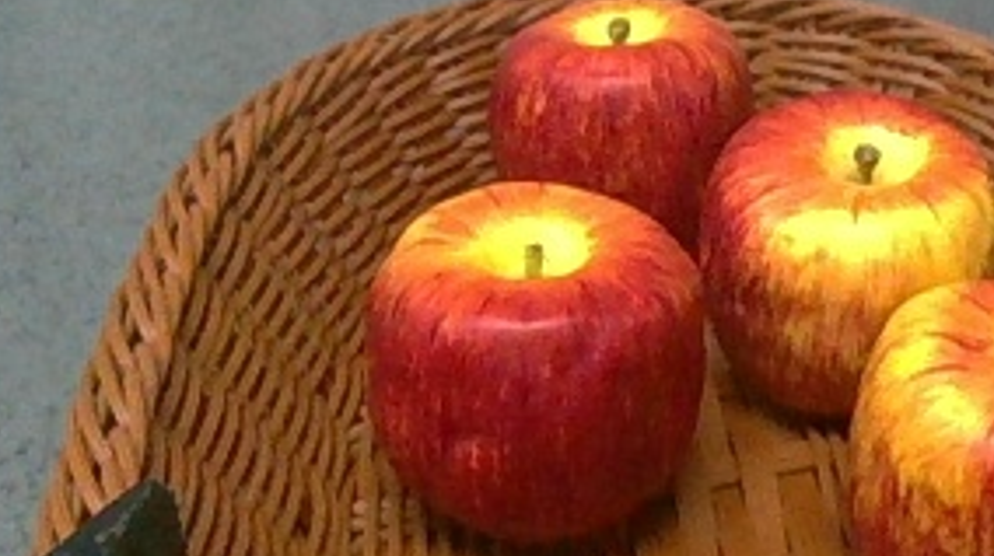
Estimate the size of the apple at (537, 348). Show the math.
Physical size ≈ 7.3 cm
Edges: (537, 183), (537, 543)
Size in the image = 543 − 183 = 360 px
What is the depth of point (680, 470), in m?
0.32
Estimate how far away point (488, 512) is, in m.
0.27
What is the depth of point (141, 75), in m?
0.52
